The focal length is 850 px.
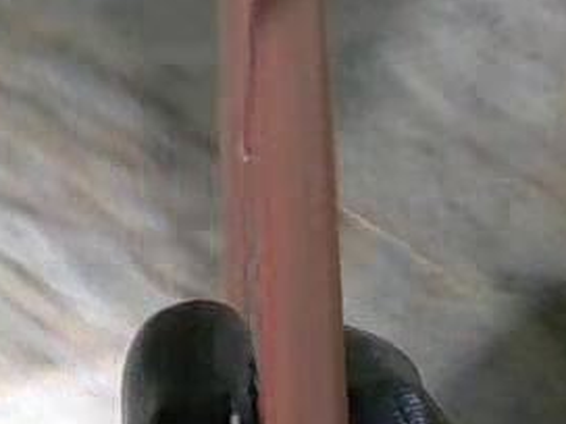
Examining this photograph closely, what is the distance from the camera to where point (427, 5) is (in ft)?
2.228

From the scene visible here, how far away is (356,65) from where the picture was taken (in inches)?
26.45

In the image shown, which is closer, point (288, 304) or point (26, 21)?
point (288, 304)

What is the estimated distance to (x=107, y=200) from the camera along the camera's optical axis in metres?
0.658

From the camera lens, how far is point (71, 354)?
64.2 cm

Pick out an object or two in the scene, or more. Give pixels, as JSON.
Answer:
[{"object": "thin pink hanger", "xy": [273, 154]}]

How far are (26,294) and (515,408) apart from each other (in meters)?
0.390

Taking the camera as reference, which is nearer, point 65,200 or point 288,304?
point 288,304

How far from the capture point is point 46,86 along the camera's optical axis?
2.197ft

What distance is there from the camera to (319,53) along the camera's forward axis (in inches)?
2.77

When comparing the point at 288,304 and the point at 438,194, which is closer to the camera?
the point at 288,304

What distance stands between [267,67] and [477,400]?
60.9 cm

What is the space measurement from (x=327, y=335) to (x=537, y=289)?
618 mm

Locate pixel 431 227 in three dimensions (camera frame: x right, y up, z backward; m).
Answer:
(0.112, -0.014, -0.656)

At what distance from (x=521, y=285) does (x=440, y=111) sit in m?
0.148

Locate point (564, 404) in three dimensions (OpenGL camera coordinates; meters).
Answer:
(0.212, -0.147, -0.639)

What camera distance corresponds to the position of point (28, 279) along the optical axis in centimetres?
65.0

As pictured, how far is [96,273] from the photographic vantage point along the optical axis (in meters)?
0.651
